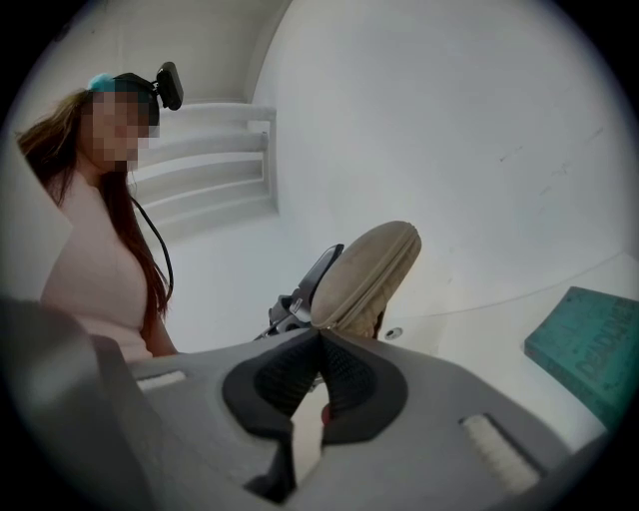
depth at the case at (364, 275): 0.123 meters.
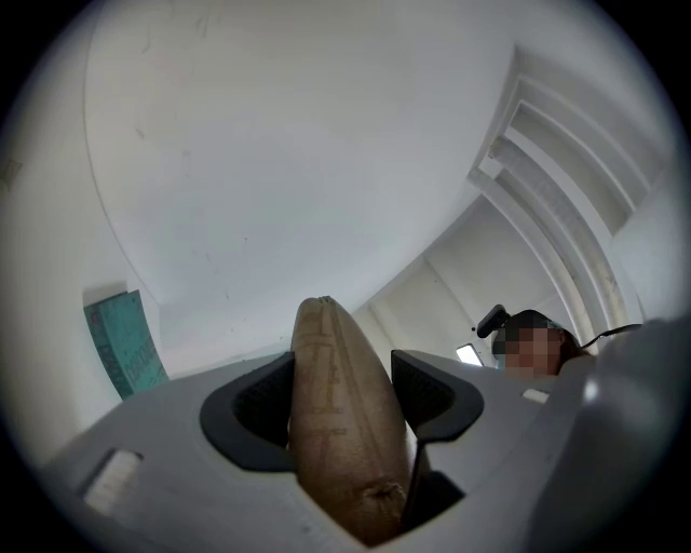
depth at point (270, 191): 0.336 meters.
